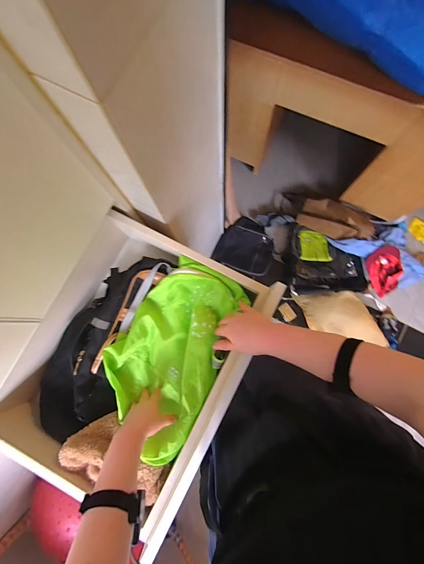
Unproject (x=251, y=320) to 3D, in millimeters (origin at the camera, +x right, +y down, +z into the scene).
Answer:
(76, 73, 505)

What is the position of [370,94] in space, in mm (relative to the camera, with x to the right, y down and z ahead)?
(529, -625, 876)

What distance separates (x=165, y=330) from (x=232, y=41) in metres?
0.923

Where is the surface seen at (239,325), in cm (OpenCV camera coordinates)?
(5.2, 8.3, 50.2)

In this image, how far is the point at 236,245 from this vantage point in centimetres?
149.5

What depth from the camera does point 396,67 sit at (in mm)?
778

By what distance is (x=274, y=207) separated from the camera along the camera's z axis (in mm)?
1486

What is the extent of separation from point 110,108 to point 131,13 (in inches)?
3.53

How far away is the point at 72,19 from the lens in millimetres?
219

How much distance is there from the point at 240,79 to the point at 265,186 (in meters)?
0.643

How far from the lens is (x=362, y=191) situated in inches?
51.10

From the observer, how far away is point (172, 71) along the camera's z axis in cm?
39.5

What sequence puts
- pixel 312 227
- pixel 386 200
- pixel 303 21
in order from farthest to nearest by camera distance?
pixel 312 227 → pixel 386 200 → pixel 303 21

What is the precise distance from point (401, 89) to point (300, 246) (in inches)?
28.46

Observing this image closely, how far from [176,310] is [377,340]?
1.080 meters

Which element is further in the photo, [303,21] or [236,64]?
[236,64]

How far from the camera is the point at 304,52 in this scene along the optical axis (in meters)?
0.835

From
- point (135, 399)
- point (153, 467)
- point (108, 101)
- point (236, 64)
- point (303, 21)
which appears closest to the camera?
point (108, 101)

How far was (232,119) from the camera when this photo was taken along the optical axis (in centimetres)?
117.6

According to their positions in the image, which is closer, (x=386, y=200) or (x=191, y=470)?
(x=191, y=470)

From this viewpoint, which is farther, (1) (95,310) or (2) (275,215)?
(2) (275,215)

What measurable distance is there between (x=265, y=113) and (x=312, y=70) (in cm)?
24.9

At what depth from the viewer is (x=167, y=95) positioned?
412 mm
